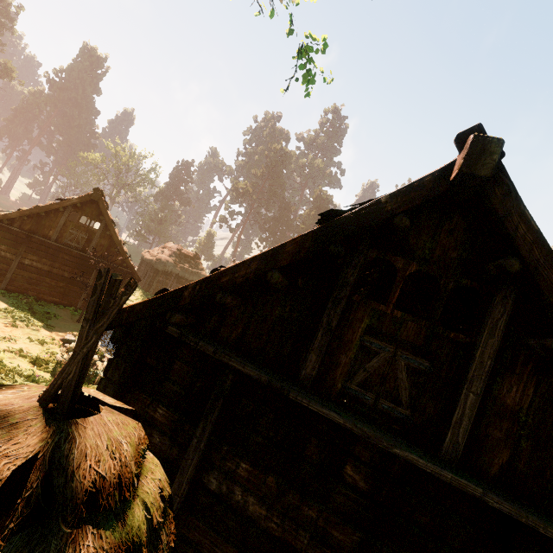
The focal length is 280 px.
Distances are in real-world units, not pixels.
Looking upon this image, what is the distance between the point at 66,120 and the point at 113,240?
2814 inches

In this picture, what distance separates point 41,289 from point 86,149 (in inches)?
2868

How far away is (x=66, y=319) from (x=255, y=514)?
59.3 ft

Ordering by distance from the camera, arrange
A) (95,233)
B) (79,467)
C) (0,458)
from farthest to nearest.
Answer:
(95,233) → (79,467) → (0,458)

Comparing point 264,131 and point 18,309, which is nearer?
point 18,309

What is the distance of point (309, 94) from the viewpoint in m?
6.23

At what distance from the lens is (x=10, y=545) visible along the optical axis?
1295 millimetres

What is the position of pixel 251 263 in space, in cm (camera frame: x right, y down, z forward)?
(-40, -21, 435)

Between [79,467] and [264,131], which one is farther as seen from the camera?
[264,131]

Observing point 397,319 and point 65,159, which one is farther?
point 65,159

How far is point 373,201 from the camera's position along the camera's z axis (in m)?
4.06

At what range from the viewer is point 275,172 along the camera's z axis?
62594 millimetres

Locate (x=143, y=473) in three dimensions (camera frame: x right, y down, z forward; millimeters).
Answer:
(-995, 1481, 2074)

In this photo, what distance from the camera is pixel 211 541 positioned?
3934 mm

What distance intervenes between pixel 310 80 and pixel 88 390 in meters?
6.58

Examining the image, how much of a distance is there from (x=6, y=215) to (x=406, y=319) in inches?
863

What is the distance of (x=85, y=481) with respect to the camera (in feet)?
5.14

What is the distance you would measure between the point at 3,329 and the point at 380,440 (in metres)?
15.7

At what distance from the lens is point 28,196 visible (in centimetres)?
7719

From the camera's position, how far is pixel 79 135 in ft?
223

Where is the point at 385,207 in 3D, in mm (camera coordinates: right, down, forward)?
(1583, -995, 4004)

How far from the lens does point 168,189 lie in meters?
63.5

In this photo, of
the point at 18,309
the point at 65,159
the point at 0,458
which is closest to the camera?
the point at 0,458
